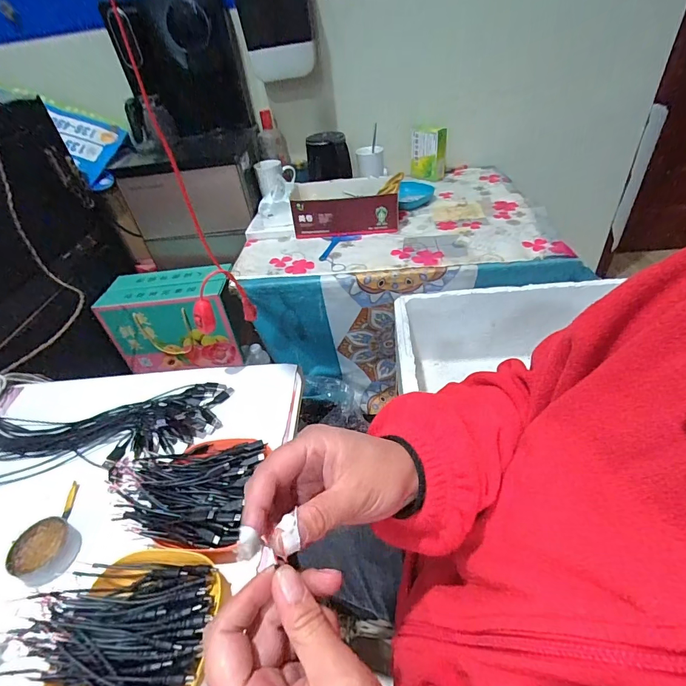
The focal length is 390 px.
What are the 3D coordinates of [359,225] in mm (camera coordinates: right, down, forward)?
(39, -281, 923)

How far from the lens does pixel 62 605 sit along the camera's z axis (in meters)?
0.36

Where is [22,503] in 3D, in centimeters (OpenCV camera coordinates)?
(-41.7, 20.8, 50.1)

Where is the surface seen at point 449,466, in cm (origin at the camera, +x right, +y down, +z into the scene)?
(7.7, 8.9, 27.8)

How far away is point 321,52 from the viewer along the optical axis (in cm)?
102.7

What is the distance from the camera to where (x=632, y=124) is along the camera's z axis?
3.889ft

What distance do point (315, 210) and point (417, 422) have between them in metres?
0.72

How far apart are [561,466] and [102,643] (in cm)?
41.0

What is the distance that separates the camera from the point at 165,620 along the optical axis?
1.148 ft

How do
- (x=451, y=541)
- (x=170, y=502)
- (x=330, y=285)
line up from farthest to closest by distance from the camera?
(x=330, y=285)
(x=170, y=502)
(x=451, y=541)

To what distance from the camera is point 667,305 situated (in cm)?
22.9

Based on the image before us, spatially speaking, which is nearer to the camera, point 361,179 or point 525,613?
point 525,613

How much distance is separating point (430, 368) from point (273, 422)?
499mm

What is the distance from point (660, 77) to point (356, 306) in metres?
1.14

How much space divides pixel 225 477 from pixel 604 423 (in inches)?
15.04

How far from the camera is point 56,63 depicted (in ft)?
3.22

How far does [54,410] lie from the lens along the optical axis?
629 millimetres

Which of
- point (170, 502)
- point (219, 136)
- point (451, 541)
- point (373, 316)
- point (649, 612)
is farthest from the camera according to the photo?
point (219, 136)

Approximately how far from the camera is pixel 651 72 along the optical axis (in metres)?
1.07

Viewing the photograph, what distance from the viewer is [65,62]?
972mm

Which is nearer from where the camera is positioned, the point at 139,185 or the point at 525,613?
the point at 525,613

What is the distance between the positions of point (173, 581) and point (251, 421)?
221 mm
